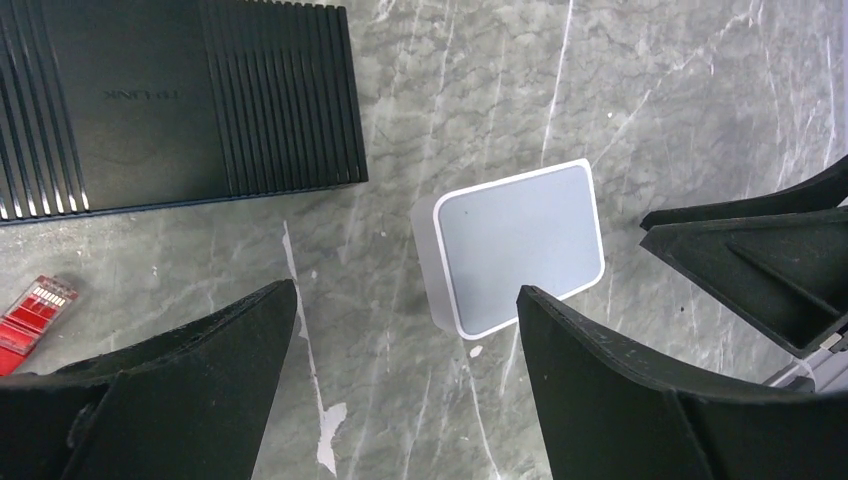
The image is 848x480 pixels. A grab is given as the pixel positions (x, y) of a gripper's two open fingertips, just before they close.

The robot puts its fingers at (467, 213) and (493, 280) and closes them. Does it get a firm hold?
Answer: No

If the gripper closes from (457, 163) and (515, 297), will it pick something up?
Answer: Yes

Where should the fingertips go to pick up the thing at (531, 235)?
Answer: [[492, 156], [518, 301]]

